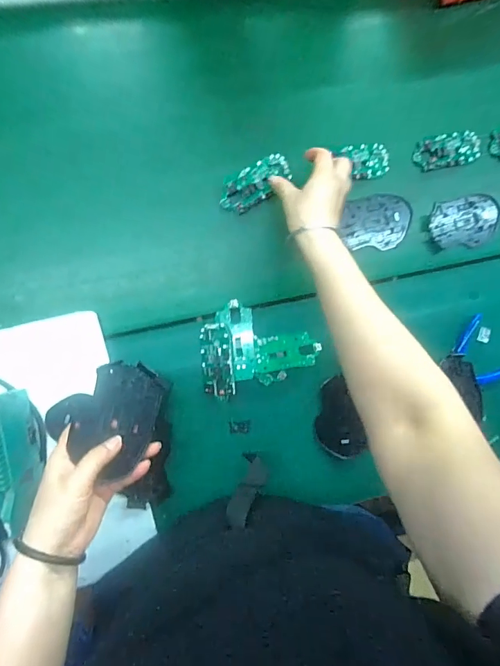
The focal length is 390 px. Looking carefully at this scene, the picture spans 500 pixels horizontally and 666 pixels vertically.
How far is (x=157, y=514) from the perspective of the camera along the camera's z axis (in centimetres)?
50.8

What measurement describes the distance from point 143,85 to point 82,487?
504 millimetres

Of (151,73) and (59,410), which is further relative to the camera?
(151,73)

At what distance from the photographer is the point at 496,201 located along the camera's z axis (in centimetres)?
57.1

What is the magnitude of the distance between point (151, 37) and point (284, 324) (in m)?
0.413

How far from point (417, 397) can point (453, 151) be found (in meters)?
0.413

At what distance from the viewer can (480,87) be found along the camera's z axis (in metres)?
0.564

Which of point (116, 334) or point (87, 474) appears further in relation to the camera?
point (116, 334)

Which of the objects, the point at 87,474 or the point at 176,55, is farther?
the point at 176,55

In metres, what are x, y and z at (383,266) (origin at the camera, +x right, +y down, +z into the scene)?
(0.185, -0.093, 0.547)

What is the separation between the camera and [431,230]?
1.820ft

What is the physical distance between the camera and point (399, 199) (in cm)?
54.8

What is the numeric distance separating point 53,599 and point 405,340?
376 millimetres

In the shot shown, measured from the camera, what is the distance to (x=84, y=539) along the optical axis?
0.358 meters

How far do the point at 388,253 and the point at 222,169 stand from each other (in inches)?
10.75

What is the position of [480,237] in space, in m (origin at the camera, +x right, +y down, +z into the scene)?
(0.330, -0.137, 0.564)

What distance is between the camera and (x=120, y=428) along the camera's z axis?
39.0 centimetres

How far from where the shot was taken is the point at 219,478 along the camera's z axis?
0.520 metres

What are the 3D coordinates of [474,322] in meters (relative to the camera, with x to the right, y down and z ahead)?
(0.313, -0.014, 0.549)

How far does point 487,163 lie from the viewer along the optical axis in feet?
1.859

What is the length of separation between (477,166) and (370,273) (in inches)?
8.74

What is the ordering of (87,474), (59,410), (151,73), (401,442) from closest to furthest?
(401,442) < (87,474) < (59,410) < (151,73)

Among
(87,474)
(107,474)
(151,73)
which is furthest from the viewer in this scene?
(151,73)
